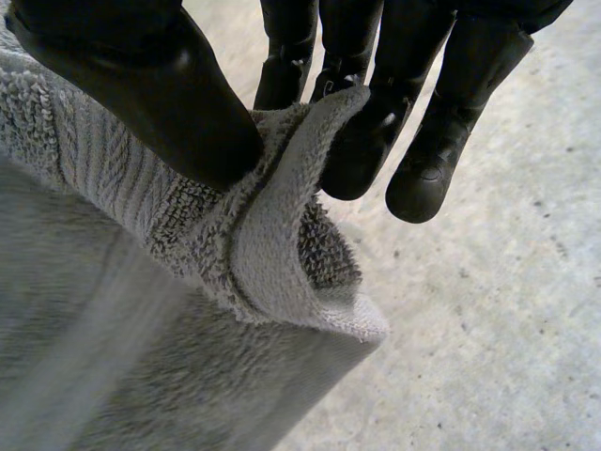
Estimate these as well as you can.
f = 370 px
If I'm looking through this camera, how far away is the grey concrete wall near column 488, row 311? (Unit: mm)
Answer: The grey concrete wall near column 488, row 311 lies at roughly 565 mm from the camera.
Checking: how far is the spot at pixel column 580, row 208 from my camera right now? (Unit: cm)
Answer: The depth of the spot at pixel column 580, row 208 is 62.2 cm.
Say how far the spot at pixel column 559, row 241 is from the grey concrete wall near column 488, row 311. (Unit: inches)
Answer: From the spot at pixel column 559, row 241 to the grey concrete wall near column 488, row 311 it is 7.0 in.
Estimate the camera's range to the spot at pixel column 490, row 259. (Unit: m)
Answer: In this image, the depth of the spot at pixel column 490, row 259 is roughly 0.588 m.
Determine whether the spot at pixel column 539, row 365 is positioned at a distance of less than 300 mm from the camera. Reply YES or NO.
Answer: NO
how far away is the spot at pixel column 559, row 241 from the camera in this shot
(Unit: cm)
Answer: The spot at pixel column 559, row 241 lies at roughly 60.3 cm from the camera.
